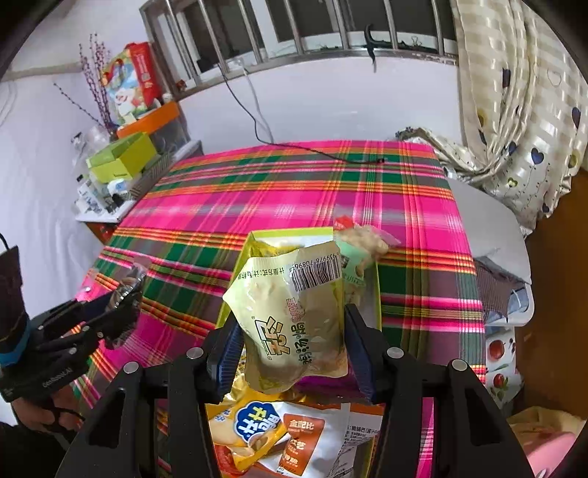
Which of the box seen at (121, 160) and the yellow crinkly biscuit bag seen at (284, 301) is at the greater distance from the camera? the box
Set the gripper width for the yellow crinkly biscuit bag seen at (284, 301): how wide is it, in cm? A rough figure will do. 5 centimetres
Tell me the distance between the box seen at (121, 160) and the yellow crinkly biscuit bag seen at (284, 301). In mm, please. 732 millimetres
